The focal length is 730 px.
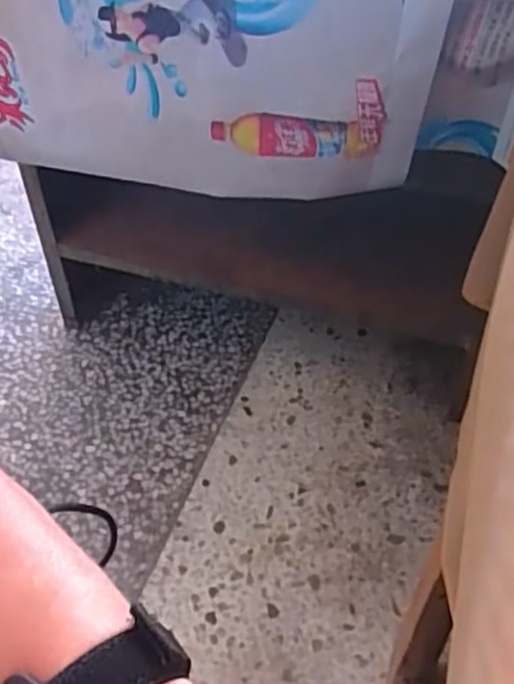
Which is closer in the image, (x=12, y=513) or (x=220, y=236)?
(x=12, y=513)

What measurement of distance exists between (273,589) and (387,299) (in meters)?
0.441

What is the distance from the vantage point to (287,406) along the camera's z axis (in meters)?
1.193

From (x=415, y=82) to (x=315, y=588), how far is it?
0.656 metres

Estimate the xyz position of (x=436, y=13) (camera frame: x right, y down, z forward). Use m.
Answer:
(0.177, -0.324, 0.691)

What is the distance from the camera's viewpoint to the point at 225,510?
107.2cm

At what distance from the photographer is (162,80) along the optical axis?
79.6cm

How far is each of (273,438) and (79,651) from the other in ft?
3.024

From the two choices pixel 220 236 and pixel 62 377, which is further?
pixel 62 377

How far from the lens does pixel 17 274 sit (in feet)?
4.543

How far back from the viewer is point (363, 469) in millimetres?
1111

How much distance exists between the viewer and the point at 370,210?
99.7 cm

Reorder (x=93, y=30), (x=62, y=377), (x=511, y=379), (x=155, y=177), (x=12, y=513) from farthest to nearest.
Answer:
(x=62, y=377) > (x=155, y=177) > (x=93, y=30) > (x=511, y=379) > (x=12, y=513)

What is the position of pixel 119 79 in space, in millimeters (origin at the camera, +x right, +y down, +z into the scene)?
(-155, -296, 809)

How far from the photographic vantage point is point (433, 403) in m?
1.187

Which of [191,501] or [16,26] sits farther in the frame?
[191,501]

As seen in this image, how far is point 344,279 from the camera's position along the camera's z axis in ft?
3.553

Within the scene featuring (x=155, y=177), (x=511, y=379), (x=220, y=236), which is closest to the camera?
(x=511, y=379)

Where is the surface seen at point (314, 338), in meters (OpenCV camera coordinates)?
(0.102, -0.007, 1.274)

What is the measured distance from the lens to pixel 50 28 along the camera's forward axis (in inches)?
31.07

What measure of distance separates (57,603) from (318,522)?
84.3 centimetres

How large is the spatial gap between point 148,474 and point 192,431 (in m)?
0.096

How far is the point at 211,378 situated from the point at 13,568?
98.5cm
